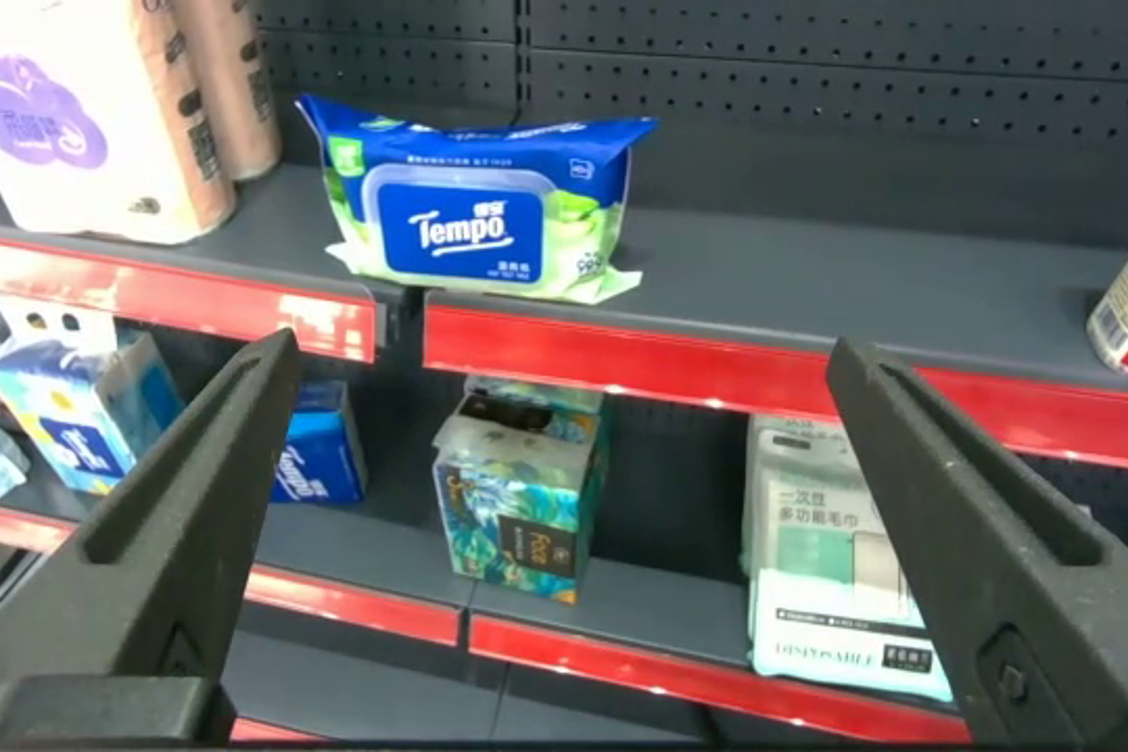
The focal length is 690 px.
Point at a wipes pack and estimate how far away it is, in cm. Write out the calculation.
Location: (479, 209)
Edges: (329, 191), (620, 211)
Size in pixels = √((620 - 329)² + (211 - 191)²) = 292 px
Real size ≈ 17.0 cm
Distance from the camera = focal length × real size / size in pixels = 690 × 17.0 / 292 = 40.2 cm
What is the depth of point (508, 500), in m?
0.604
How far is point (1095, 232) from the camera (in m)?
0.466
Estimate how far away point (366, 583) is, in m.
0.732
